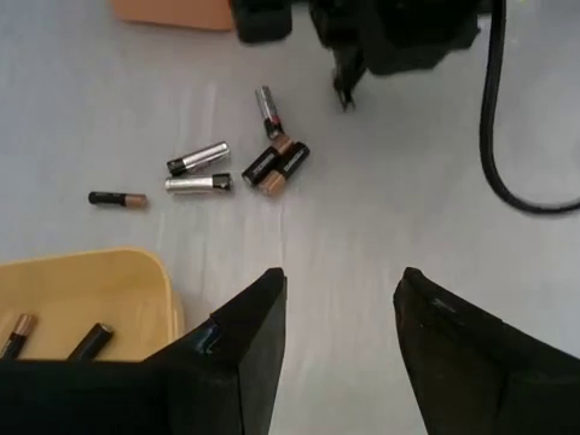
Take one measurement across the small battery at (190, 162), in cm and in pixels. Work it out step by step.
Real span ≈ 4.9 cm
Edge pixels: (169, 171), (229, 148)
Span in pixels = √((229 - 169)² + (171 - 148)²) = 64 px
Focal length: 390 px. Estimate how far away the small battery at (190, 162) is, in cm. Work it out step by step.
Depth = focal length × real span / span in pixels = 390 × 4.9 / 64 = 29.9 cm
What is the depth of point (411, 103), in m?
0.334
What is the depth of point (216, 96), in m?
0.344
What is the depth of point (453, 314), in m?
0.075
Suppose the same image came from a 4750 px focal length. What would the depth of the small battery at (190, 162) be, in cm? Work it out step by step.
Depth = focal length × real span / span in pixels = 4750 × 4.9 / 64 = 363.7 cm
